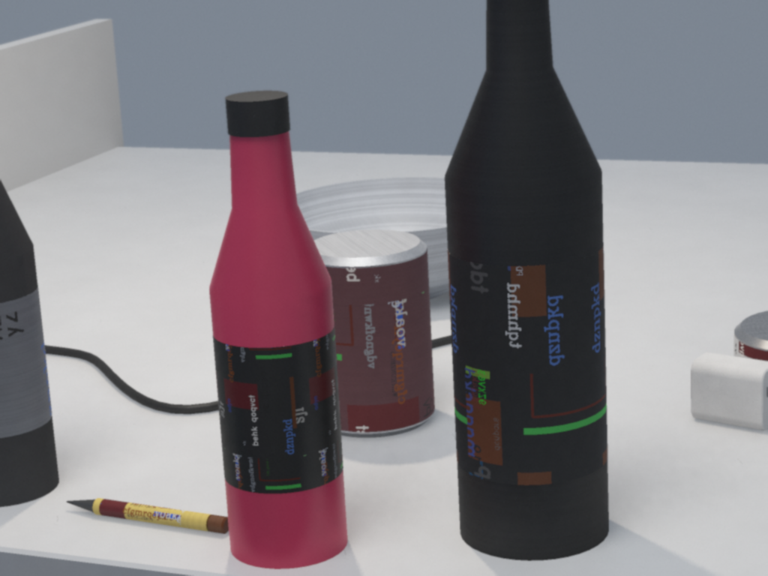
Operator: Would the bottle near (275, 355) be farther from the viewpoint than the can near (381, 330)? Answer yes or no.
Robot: no
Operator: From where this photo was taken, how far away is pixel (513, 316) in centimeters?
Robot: roughly 84.1 cm
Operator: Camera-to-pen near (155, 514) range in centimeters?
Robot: roughly 93.8 cm
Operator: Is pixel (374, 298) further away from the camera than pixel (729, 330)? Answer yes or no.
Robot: no
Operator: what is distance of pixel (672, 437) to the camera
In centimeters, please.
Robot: roughly 102.5 cm
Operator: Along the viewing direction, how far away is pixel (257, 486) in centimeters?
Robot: roughly 87.0 cm
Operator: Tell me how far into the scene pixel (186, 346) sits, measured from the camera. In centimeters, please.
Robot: roughly 124.3 cm
